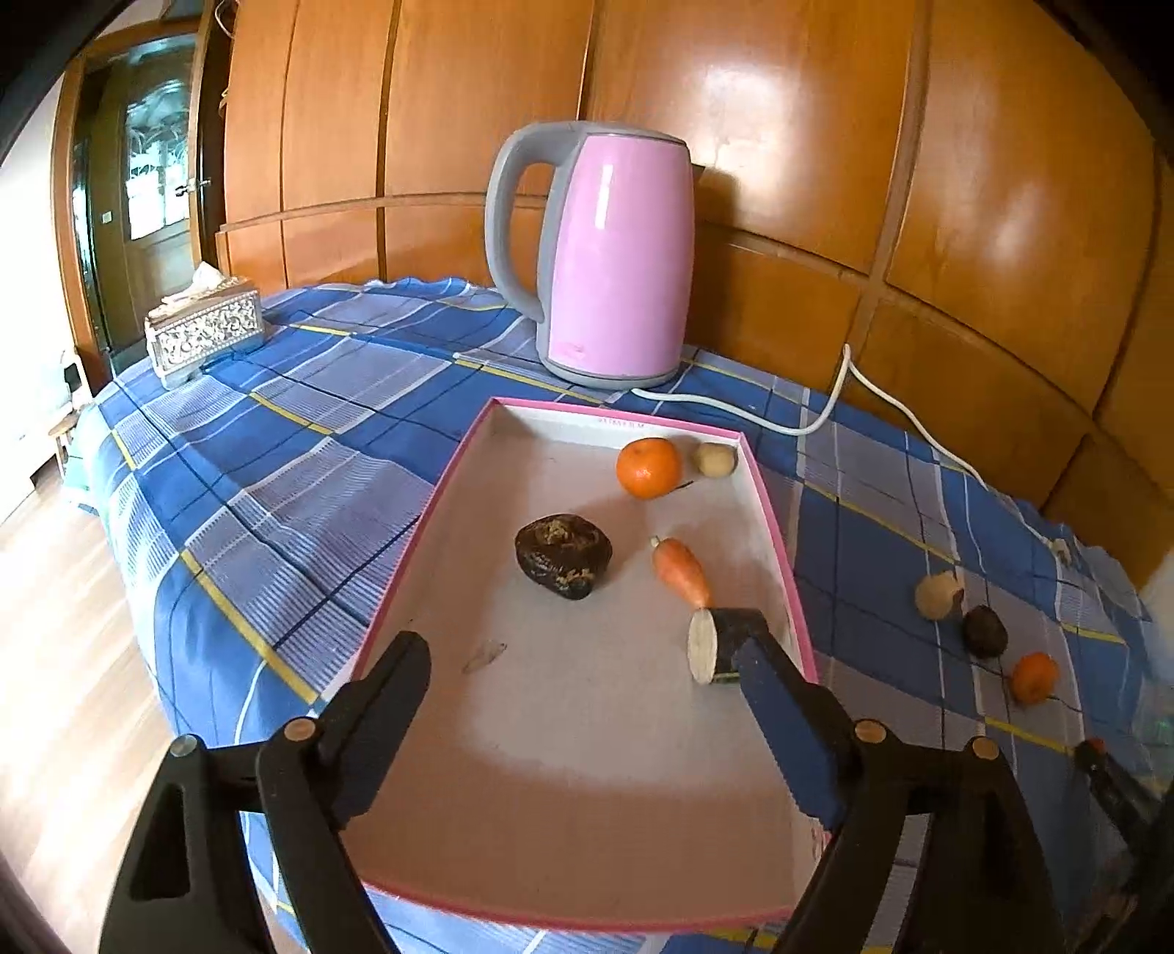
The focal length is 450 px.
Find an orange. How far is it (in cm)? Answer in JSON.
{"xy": [650, 461], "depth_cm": 27.0}
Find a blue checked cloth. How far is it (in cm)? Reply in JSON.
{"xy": [242, 492], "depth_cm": 25.8}
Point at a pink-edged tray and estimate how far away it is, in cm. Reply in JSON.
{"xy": [564, 783], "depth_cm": 15.5}
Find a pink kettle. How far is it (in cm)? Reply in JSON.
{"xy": [609, 306], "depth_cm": 35.7}
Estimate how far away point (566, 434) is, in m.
0.32
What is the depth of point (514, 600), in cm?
22.1
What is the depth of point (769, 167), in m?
0.37
